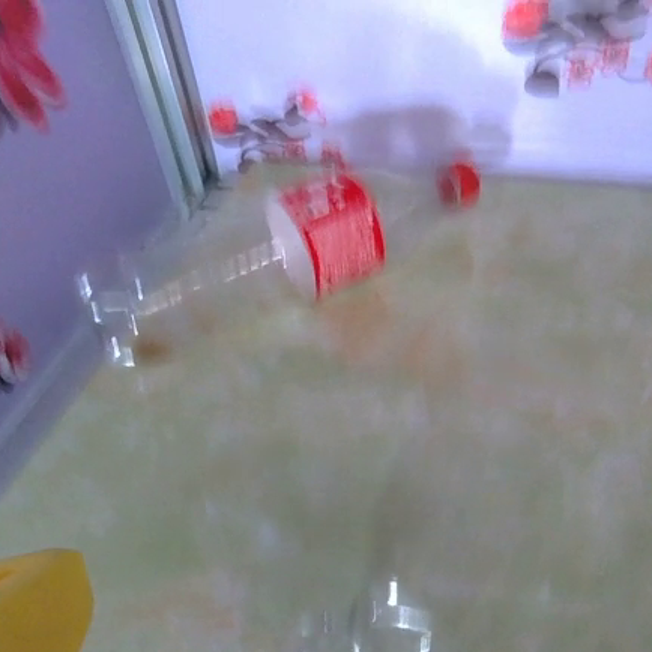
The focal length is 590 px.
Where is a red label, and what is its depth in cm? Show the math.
Location: (332, 211)
Opposite edges: (319, 181), (357, 279)
Apparent span = √((357 − 319)² + (279 − 181)²) = 105 px
True span ≈ 5.9 cm
Depth = focal length × true span / apparent span = 590 × 5.9 / 105 = 33.2 cm
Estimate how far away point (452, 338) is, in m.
0.33
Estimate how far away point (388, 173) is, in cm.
45.3
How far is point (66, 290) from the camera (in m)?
0.40
